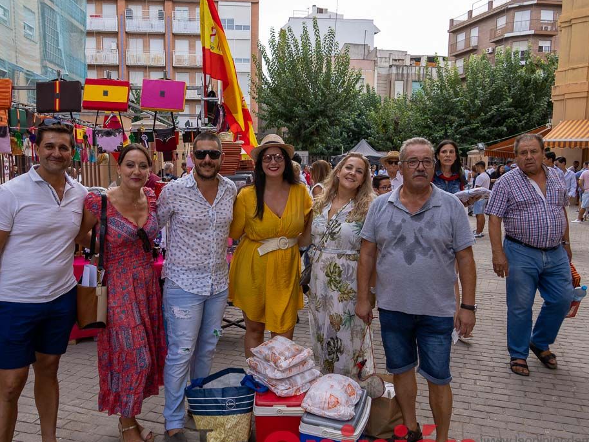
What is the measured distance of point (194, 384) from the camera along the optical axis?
10.4 feet

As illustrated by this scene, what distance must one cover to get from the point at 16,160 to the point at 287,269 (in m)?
7.63

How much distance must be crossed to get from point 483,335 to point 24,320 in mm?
4966

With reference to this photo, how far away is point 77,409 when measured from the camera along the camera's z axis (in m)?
3.64

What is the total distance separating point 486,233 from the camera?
14239mm

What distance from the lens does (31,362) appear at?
265 cm

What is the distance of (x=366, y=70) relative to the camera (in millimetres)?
51385

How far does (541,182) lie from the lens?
4391 millimetres

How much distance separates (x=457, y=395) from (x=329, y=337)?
4.39 ft

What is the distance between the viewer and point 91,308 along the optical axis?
2.88 metres

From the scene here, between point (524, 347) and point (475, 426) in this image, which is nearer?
point (475, 426)

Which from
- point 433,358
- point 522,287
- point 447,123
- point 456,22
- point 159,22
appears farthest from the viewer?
point 456,22

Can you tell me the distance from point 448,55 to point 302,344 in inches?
2199

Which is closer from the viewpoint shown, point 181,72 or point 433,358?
point 433,358

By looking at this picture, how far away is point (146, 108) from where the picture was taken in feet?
21.8

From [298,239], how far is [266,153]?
27.2 inches

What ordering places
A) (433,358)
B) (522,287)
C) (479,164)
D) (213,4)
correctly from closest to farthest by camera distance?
(433,358) < (522,287) < (213,4) < (479,164)

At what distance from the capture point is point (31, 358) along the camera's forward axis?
2.65 metres

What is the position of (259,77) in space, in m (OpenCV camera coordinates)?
(-1.73, -6.90, 23.56)

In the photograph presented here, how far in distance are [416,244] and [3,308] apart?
7.81 feet

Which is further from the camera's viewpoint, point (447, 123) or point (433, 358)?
point (447, 123)

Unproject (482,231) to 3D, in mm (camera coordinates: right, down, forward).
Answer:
(5280, 297, 14081)

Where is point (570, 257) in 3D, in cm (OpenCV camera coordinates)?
(253, 33, 464)
